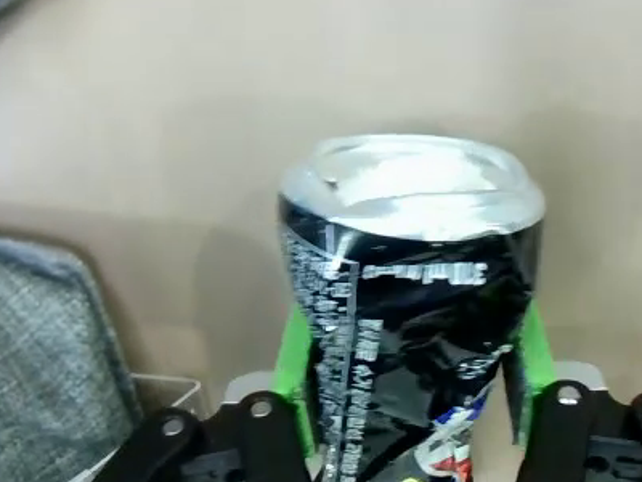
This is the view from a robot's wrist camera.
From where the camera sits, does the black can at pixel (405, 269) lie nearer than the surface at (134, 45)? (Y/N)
Y
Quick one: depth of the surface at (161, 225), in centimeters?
17.5 cm
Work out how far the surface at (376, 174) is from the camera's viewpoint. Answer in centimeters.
11.9 cm
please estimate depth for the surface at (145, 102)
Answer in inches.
6.3 in
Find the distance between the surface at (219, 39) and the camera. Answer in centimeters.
14.7 cm
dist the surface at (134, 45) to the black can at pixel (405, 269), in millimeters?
101 mm
